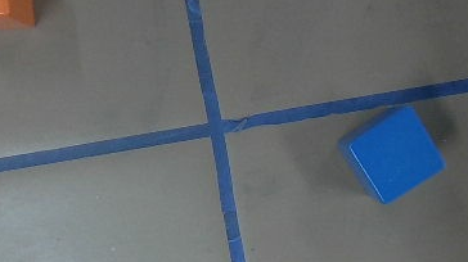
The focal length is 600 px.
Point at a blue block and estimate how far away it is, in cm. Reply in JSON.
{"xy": [391, 153], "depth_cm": 39.6}
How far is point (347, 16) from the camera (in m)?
0.430
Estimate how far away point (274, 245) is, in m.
0.453
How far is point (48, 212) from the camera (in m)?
0.444
